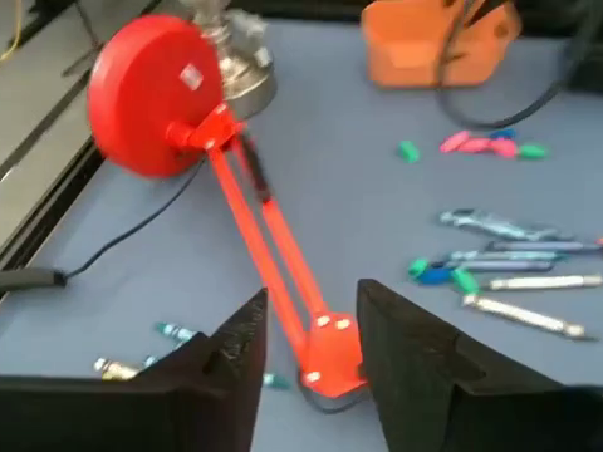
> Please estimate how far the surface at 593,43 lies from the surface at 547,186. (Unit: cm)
about 23.2 cm
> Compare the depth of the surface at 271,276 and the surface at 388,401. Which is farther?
the surface at 271,276
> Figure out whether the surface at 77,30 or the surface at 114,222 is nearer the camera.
the surface at 114,222
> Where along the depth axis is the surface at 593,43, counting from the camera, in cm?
about 50.0 cm
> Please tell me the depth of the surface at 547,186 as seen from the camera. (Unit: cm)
about 39.5 cm
